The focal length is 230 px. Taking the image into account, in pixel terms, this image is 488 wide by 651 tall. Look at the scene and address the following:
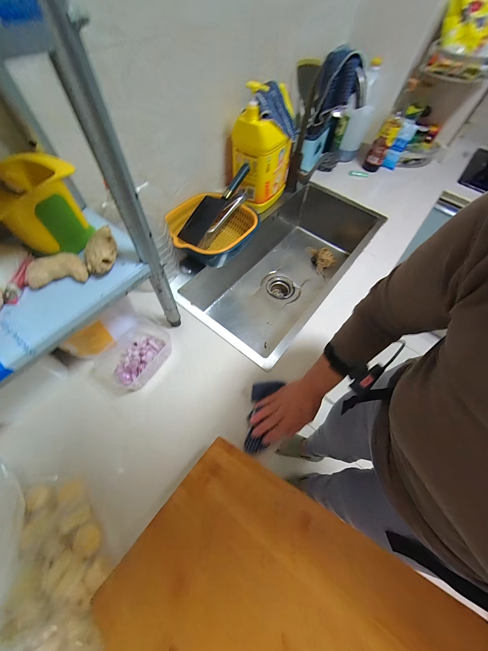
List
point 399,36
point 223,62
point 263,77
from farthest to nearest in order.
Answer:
point 263,77
point 399,36
point 223,62

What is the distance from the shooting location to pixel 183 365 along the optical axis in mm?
527

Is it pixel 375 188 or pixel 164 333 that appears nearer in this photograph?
pixel 164 333

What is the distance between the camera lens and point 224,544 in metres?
0.28

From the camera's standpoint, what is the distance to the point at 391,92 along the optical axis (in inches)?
35.21

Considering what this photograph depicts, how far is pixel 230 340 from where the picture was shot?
1.887 ft

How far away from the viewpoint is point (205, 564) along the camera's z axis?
0.892ft

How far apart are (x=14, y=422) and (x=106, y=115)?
555mm

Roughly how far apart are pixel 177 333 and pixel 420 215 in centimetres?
156.7

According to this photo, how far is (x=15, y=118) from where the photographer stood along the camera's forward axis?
12.62 inches

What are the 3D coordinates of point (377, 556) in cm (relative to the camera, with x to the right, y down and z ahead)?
(13.6, 23.5, 23.5)

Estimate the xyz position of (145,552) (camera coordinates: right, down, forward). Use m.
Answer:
(-0.126, 0.289, 0.295)

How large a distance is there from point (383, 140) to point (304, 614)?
4.311 feet

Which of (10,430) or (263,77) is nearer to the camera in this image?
(10,430)

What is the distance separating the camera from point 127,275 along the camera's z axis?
37.4 cm

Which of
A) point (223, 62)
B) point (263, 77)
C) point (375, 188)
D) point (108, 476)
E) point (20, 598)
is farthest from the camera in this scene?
point (375, 188)

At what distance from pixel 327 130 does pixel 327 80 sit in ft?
1.21

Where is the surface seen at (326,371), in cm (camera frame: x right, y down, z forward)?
(16.2, 9.1, 45.3)

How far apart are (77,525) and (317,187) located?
3.938ft

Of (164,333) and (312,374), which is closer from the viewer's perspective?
(312,374)

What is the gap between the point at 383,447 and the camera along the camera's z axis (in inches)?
15.56

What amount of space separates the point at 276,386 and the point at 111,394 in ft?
1.19

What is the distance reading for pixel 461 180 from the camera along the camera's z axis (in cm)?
108.1
